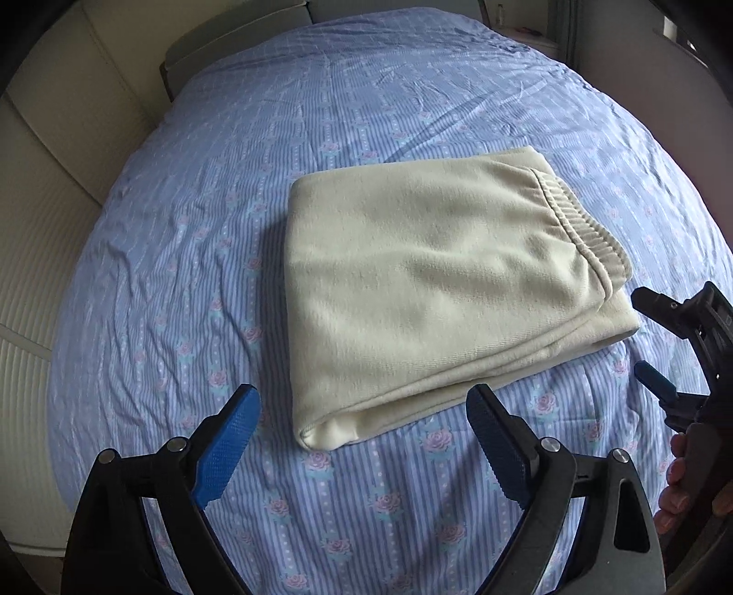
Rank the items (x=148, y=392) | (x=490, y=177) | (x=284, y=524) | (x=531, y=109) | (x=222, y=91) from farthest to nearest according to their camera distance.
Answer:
(x=222, y=91) → (x=531, y=109) → (x=148, y=392) → (x=490, y=177) → (x=284, y=524)

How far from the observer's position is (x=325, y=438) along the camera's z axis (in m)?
0.191

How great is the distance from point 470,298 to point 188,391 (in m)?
0.299

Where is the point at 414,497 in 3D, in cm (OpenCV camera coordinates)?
(4.2, 15.3, 19.1)

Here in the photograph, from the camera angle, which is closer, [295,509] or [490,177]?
[295,509]

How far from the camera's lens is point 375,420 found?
0.209 meters

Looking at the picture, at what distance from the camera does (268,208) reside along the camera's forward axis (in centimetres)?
33.3

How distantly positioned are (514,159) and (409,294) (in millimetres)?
223

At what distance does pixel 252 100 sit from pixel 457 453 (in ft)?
2.743

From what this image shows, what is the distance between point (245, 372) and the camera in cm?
25.7

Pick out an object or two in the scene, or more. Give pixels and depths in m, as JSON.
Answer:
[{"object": "cream pants", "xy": [425, 279], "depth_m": 0.206}, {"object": "ribbed waistband", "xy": [577, 224], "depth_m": 0.204}]

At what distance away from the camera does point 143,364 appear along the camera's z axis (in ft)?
0.956

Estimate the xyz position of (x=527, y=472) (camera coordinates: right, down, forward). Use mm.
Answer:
(45, 44, 58)

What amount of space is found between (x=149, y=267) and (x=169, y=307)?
4.61 inches

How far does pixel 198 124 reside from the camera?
0.589m

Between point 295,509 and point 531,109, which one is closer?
point 295,509

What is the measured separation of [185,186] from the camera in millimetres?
421

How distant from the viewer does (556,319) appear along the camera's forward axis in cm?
17.7
